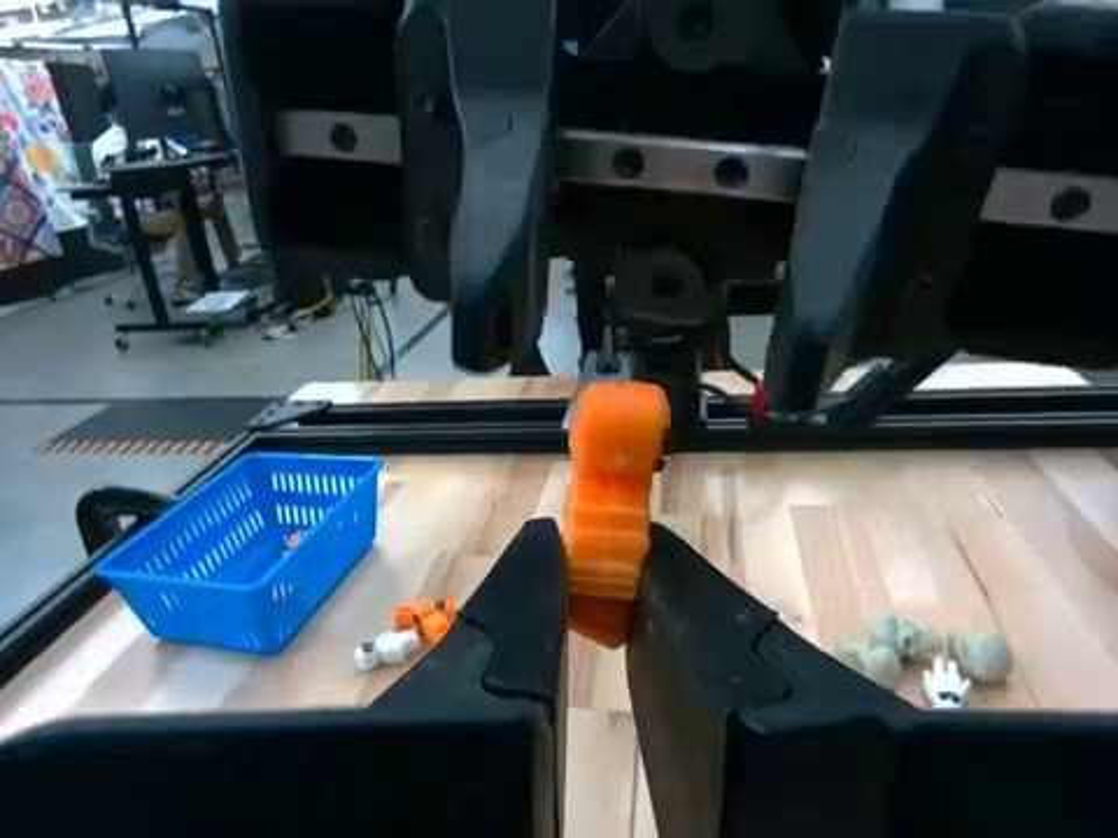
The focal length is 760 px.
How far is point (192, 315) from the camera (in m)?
4.205
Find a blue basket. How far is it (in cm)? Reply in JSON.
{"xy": [220, 590], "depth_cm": 39.8}
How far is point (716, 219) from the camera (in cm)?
15.5
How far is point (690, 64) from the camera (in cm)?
14.3
